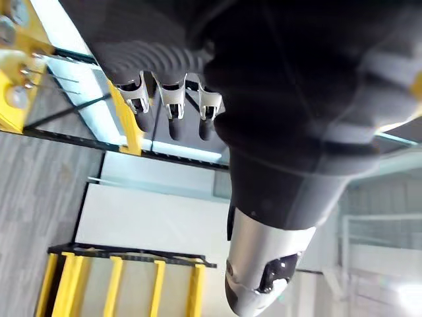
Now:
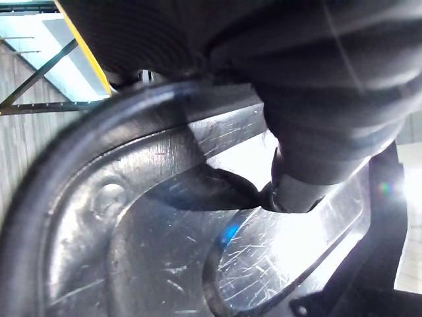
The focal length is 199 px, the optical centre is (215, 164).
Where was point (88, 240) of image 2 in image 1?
out of view
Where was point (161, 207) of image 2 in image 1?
out of view
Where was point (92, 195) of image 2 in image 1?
out of view
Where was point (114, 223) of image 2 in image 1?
out of view
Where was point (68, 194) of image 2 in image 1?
out of view
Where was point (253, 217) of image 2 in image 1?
out of view
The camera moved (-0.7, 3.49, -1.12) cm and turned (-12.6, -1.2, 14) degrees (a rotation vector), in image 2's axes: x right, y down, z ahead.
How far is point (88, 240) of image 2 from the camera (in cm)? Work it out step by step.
In image 1: out of view, so can't triangulate
Depth ≈ 6.8 cm
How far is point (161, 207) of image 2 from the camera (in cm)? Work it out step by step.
In image 1: out of view, so can't triangulate
Depth ≈ 8.3 cm
